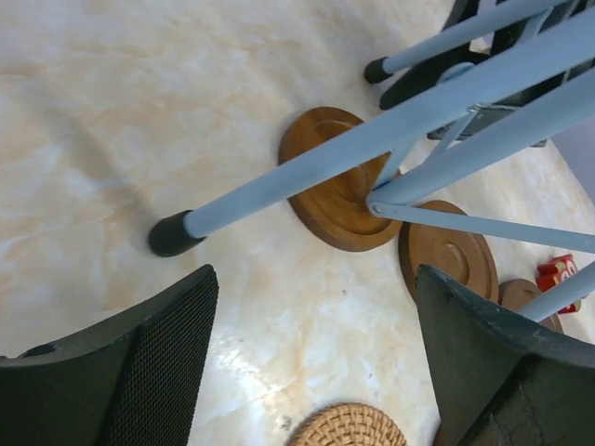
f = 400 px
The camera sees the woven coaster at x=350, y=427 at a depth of 0.227 metres.
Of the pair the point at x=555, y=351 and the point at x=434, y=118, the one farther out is the point at x=434, y=118.
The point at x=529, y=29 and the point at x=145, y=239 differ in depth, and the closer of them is the point at x=145, y=239.
